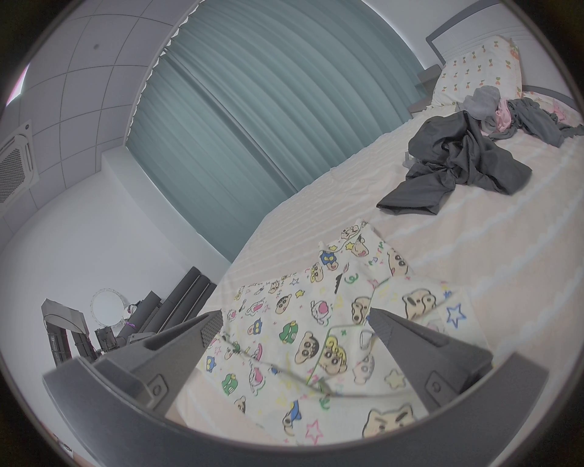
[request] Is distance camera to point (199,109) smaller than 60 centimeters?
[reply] No.
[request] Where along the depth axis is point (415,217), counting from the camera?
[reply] ~25.3 centimeters.
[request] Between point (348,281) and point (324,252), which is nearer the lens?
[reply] Point (348,281).
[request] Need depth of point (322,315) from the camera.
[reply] ~25.1 centimeters.
